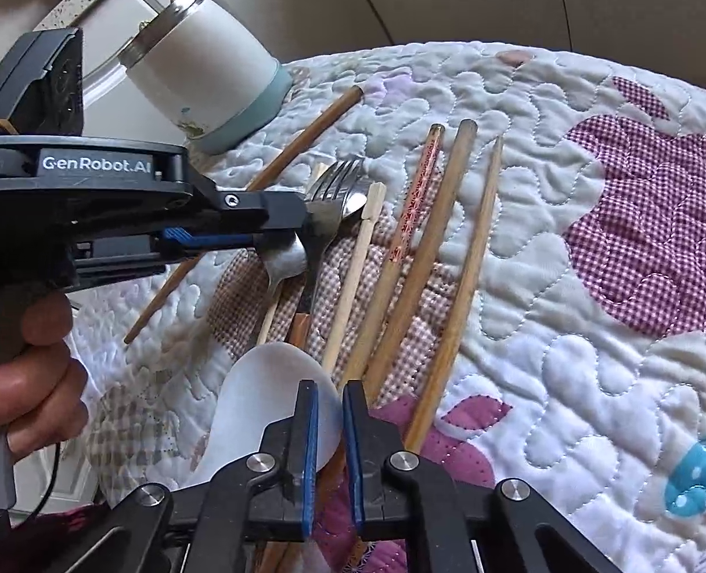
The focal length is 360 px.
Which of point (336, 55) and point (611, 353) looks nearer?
point (611, 353)

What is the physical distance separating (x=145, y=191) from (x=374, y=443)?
9.3cm

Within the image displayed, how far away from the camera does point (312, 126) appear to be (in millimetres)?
215

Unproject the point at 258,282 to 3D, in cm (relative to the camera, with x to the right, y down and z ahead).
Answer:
(-4.9, -0.2, 18.1)

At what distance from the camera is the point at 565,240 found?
0.408 feet

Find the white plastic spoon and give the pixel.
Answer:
(262, 388)

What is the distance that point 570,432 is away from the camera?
9.5cm

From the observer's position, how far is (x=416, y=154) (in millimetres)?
173

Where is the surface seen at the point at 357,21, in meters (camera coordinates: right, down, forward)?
(0.025, -0.618, 0.668)

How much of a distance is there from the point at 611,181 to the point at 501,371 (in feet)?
0.32

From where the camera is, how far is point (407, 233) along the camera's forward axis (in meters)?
0.15

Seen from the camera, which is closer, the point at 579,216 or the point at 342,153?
the point at 579,216

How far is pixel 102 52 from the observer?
324 millimetres

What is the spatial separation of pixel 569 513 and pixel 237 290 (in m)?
0.18

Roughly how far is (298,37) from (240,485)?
73.9 centimetres

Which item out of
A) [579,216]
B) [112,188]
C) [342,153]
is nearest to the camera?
[112,188]

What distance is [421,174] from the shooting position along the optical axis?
0.536 ft

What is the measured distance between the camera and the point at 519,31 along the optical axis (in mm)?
563
